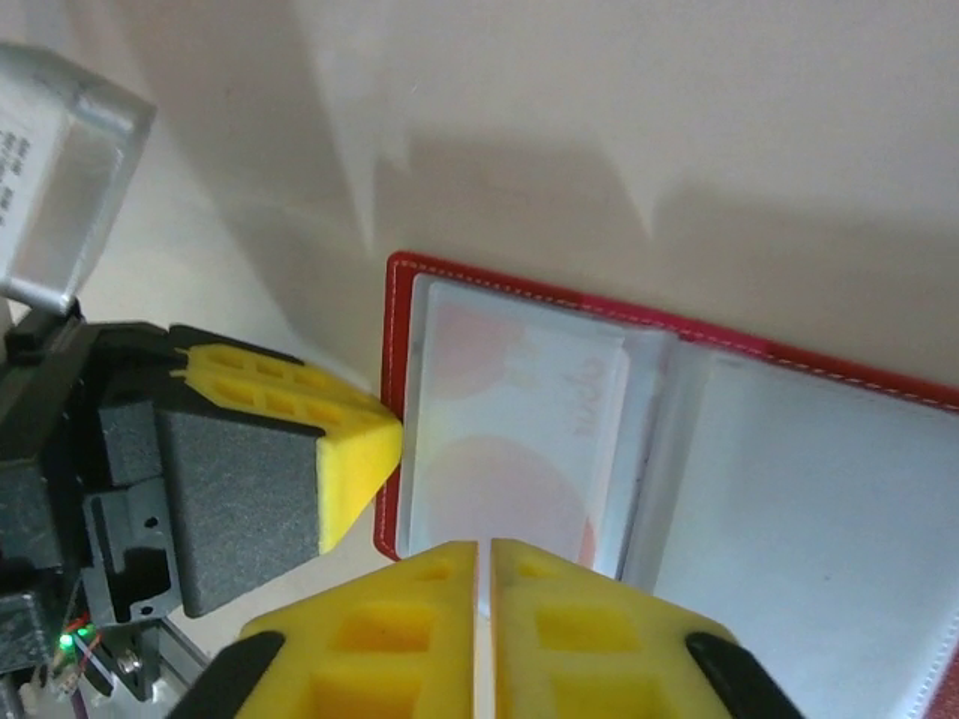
jaw tip to the pale card near <504, 433> distance - 59mm
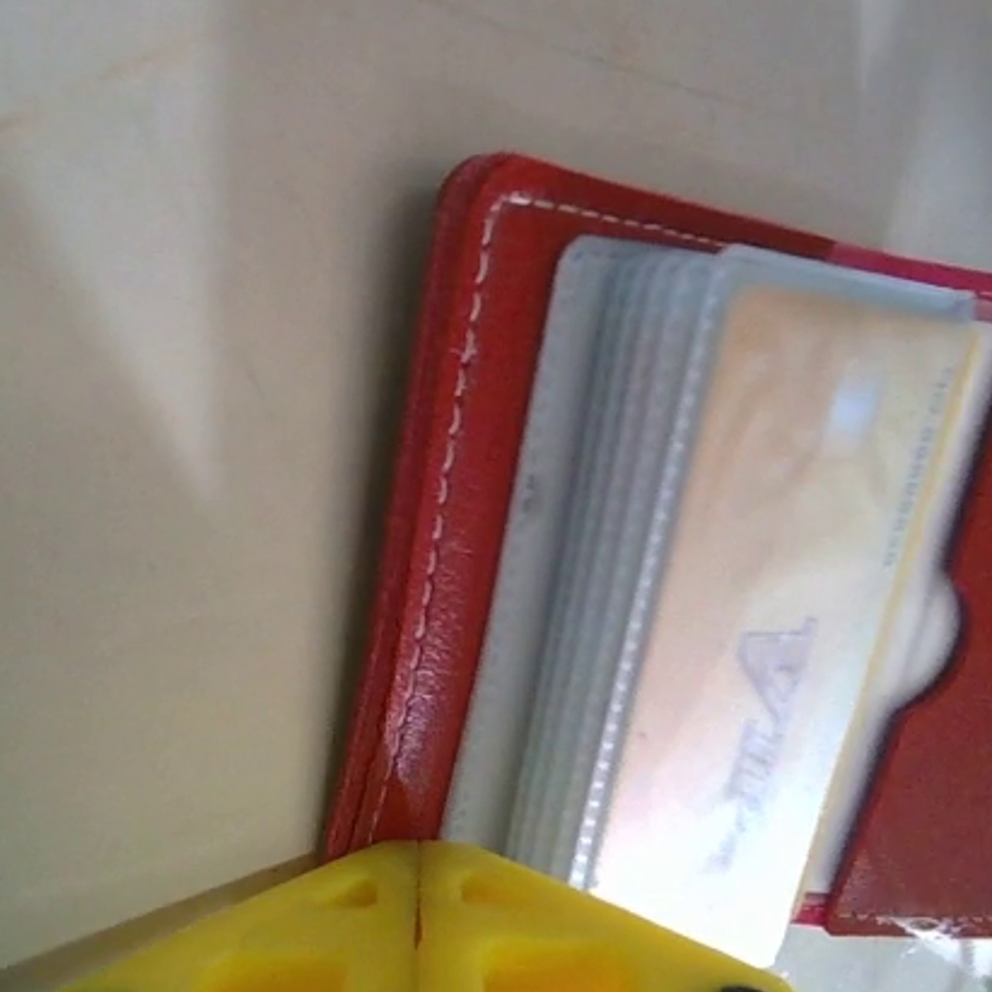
jaw tip to the sleeves near <790, 664> distance - 51mm
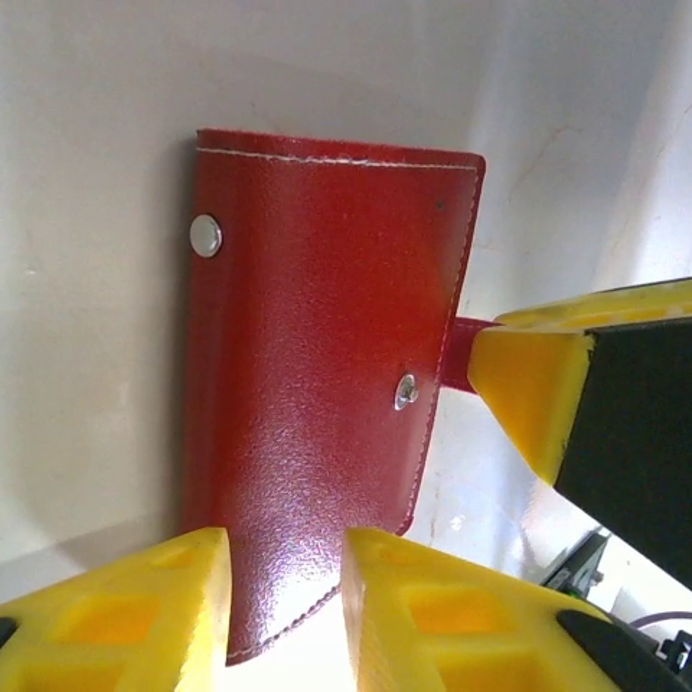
jaw tip to the stud near <404, 389> distance - 55mm
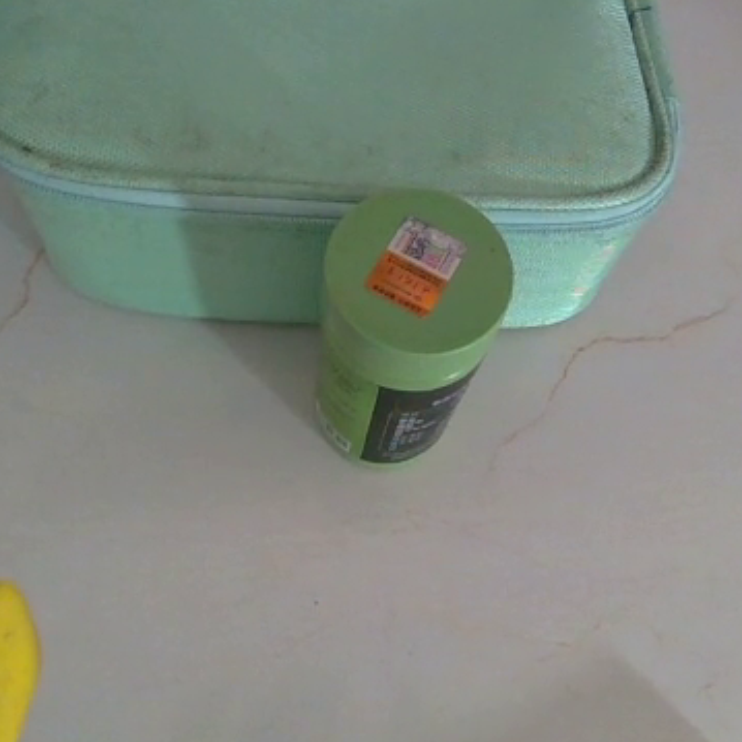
jaw tip to the small green bottle near <412, 327> distance - 111mm
